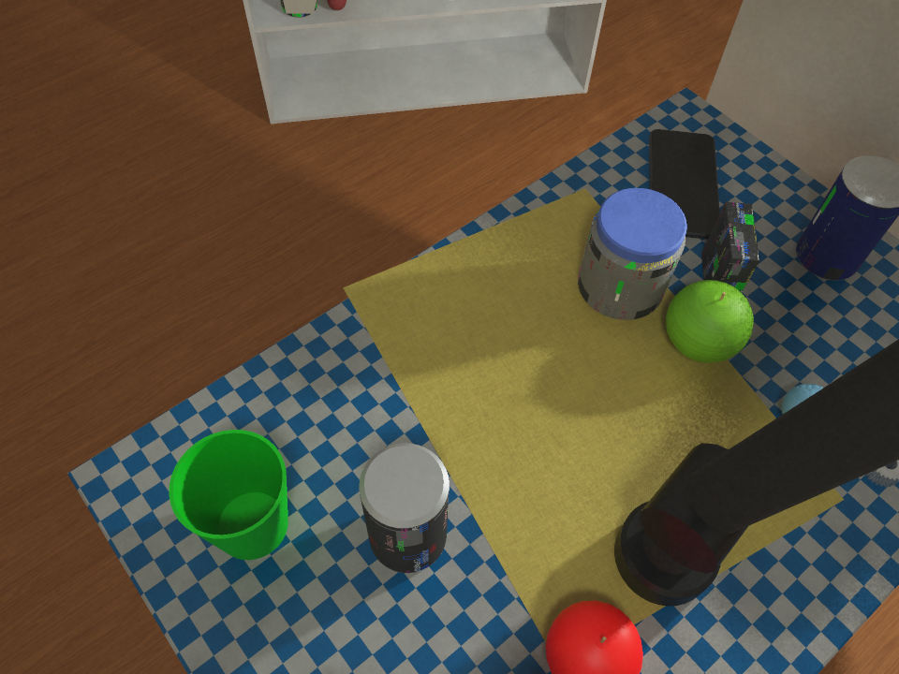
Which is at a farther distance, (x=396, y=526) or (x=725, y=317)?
(x=725, y=317)

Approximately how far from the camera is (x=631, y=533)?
655mm

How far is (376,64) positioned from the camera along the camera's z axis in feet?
6.869

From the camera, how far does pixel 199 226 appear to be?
71.06 inches

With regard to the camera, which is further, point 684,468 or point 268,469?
point 268,469

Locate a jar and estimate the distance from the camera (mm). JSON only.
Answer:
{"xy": [631, 253], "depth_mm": 720}

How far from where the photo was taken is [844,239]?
78.5cm

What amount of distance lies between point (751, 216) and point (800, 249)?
107 mm

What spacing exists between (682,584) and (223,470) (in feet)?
1.255

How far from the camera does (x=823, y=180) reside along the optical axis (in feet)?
3.311

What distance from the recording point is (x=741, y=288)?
78.5cm

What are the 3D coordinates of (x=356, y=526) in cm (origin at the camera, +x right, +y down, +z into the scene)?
(-8.0, 16.4, 68.9)

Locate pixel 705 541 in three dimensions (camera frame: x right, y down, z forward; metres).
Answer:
(0.171, 0.137, 0.534)

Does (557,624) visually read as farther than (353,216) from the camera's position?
No

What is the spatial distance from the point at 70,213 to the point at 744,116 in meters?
1.464

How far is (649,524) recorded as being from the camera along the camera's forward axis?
22.68 inches

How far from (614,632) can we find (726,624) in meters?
0.127

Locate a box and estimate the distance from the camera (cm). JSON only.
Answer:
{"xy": [731, 246], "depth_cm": 75.5}

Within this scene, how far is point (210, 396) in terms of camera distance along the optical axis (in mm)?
753
